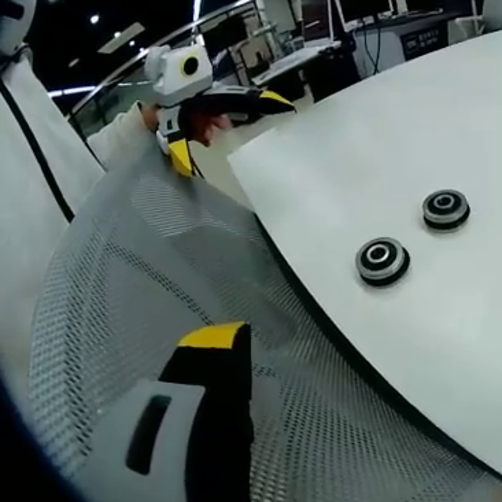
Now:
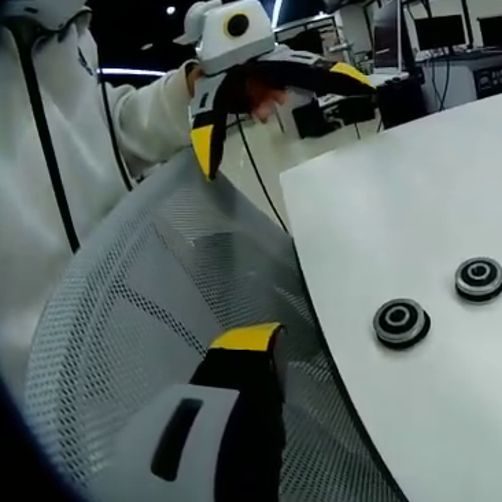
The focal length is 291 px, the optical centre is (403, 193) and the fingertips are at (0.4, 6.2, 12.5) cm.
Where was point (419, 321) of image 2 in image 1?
[398, 256]
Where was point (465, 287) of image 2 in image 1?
[433, 216]
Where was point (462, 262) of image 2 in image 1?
[428, 195]
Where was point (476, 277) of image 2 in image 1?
[442, 207]
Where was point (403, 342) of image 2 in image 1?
[387, 277]
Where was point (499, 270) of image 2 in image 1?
[463, 200]
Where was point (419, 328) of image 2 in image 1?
[399, 263]
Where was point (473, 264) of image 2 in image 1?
[438, 195]
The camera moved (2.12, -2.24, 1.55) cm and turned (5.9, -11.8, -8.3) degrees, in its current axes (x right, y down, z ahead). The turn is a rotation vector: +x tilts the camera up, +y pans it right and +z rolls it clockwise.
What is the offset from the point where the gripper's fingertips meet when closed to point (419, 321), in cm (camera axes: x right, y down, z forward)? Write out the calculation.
In image 1: (398, 256)
Lens distortion: too large to triangulate
Depth ≈ 20.8 cm
Right of the camera ≈ 1.2 cm
Down from the camera ≈ 9.9 cm
From the fingertips = (right, down, depth) - fingertips = (1.2, 9.9, 20.8) - (0.4, 6.2, 12.5) = (0.8, 3.7, 8.3) cm
Between the fingers? no
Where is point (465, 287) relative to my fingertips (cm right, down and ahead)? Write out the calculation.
In image 1: (433, 216)
Lens distortion: too large to triangulate
Depth ≈ 22.8 cm
Right of the camera ≈ 5.1 cm
Down from the camera ≈ 7.8 cm
From the fingertips = (right, down, depth) - fingertips = (5.1, 7.8, 22.8) - (0.4, 6.2, 12.5) = (4.7, 1.6, 10.3) cm
Between the fingers? no
